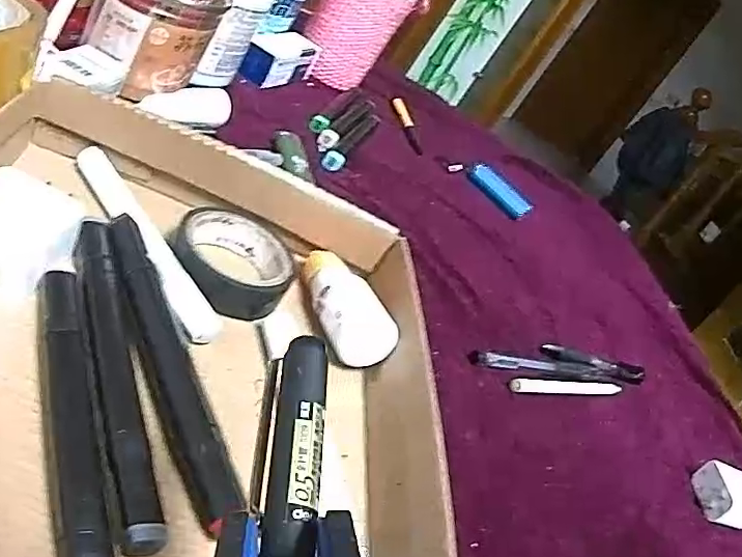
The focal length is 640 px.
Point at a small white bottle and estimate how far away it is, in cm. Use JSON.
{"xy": [349, 308], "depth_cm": 28.4}
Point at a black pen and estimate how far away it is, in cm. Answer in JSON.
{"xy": [292, 453], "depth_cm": 13.4}
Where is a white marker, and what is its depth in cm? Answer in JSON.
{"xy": [147, 246], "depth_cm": 26.6}
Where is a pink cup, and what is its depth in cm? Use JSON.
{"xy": [365, 18], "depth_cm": 52.8}
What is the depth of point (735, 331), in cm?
200.8
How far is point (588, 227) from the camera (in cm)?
73.9
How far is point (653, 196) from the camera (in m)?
3.044
